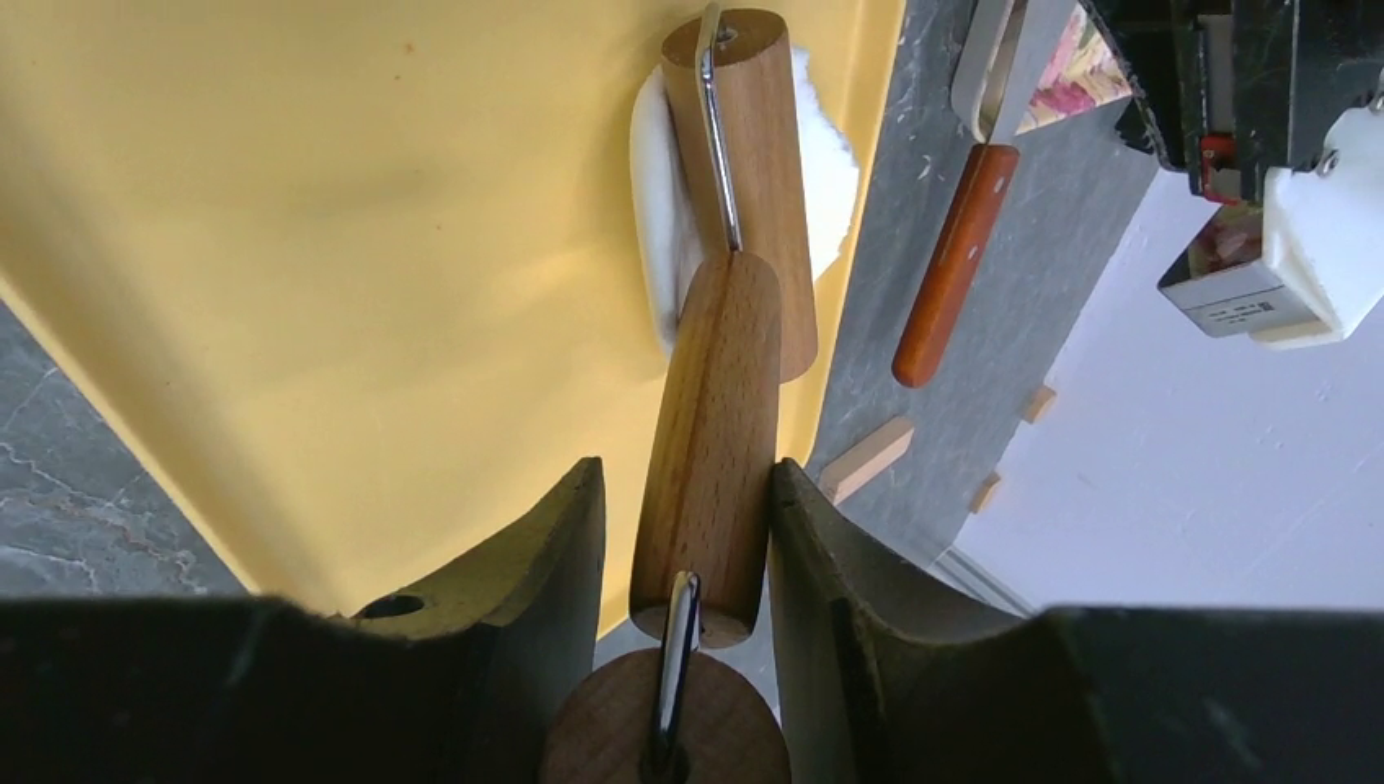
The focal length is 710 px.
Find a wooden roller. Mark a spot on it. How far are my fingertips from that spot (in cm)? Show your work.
Where the fingertips would meet: at (681, 474), depth ≈ 15.0 cm
Wooden roller: at (704, 523), depth ≈ 12.3 cm
Forward = object depth − fingertip depth = 12.3 − 15.0 = -2.7 cm
Right of the fingertips ≈ 0.4 cm
Down from the fingertips ≈ 0.6 cm
Straight-line distance = √(forward² + right² + down²) = √((-2.7)² + 0.4² + 0.6²) = 2.8 cm
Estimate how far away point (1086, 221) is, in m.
0.498
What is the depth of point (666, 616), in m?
0.105
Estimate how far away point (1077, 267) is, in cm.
54.6
